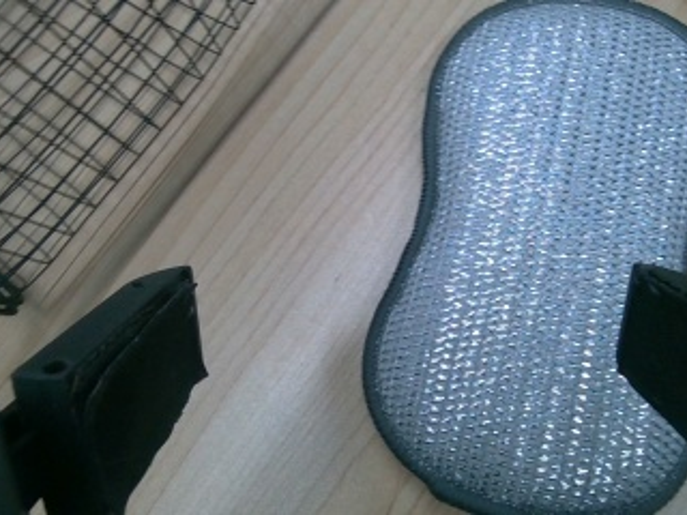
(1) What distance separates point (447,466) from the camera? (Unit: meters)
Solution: 0.135 m
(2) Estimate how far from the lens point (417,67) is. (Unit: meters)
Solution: 0.180 m
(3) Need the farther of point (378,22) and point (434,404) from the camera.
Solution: Point (378,22)
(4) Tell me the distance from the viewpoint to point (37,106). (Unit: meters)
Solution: 0.204 m
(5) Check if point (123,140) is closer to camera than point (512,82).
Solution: No
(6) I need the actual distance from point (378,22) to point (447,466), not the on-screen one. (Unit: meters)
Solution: 0.165 m
